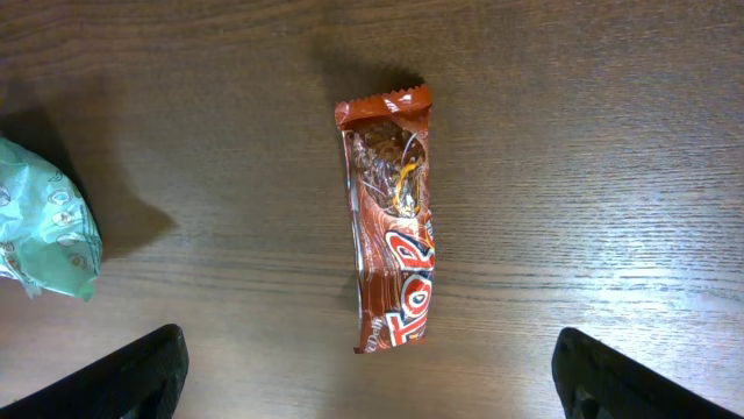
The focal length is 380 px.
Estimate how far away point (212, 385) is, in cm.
35.8
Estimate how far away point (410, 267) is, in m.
0.213
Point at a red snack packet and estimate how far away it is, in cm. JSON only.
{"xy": [380, 121], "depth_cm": 17.9}
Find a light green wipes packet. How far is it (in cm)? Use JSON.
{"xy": [50, 239], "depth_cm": 25.5}
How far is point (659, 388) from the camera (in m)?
0.064
